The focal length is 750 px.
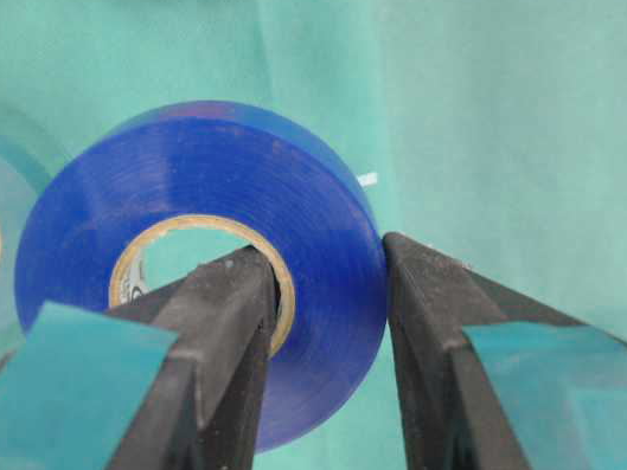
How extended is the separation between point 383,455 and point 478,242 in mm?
96

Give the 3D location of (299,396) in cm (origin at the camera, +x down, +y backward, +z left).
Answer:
(3.3, -15.7, 0.3)

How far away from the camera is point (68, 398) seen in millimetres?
73

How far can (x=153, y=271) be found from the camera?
0.914 feet

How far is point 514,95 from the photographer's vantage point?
0.892 ft

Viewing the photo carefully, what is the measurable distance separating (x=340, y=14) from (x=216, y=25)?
4.3 centimetres

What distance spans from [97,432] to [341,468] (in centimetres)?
25.4

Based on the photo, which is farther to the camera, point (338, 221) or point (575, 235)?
point (575, 235)

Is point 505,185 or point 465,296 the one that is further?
point 505,185

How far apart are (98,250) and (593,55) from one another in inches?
7.90

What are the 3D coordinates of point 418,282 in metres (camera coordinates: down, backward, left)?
(0.007, -0.117, -0.016)

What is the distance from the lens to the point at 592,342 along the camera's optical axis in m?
0.085

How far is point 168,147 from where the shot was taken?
0.136m

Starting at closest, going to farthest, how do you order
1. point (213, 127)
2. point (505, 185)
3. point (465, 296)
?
point (465, 296) → point (213, 127) → point (505, 185)

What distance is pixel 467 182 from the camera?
11.02 inches

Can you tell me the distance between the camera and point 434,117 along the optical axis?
272 mm

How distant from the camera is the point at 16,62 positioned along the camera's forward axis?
0.256m

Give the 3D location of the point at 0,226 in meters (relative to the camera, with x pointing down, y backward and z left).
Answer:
(-0.003, -0.253, 0.105)

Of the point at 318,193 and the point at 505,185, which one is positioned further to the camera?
the point at 505,185

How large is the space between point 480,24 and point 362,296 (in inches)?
5.99

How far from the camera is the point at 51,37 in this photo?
25.4 centimetres

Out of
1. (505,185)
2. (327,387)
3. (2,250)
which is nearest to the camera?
(327,387)

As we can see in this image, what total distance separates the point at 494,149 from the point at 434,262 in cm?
16.0
